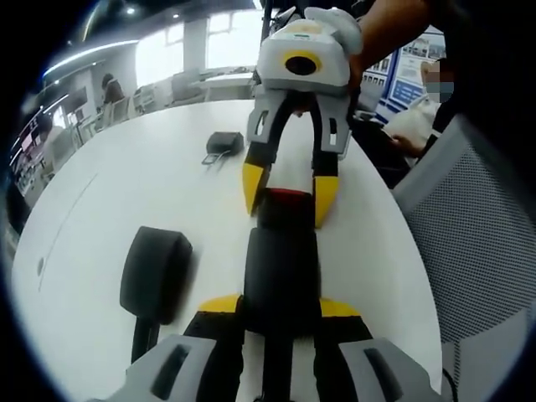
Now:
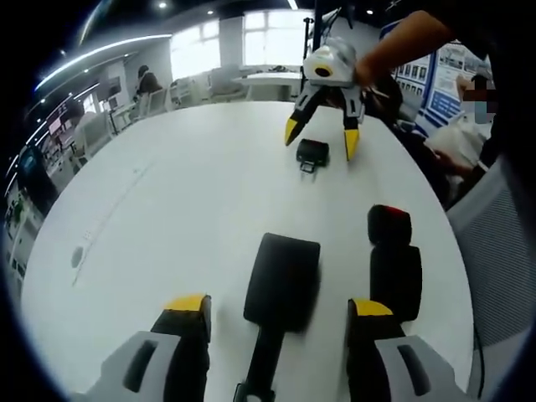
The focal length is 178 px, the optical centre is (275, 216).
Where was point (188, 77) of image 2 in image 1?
[152, 84]
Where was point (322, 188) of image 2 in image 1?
[226, 173]
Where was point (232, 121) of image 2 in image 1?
[168, 124]
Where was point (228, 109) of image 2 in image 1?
[170, 112]
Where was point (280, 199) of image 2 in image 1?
[180, 189]
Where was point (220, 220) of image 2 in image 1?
[129, 214]
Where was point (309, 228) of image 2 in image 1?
[199, 213]
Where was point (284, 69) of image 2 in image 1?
[245, 70]
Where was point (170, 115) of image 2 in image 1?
[121, 125]
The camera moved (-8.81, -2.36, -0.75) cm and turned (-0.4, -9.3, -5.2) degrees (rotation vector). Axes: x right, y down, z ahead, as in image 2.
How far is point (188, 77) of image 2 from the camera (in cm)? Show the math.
In image 1: (152, 84)
Lens distortion: too large to triangulate
Depth by eye ~ 301.4 cm
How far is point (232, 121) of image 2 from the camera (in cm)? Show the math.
In image 1: (168, 124)
Lens distortion: too large to triangulate
Depth by eye ~ 42.2 cm
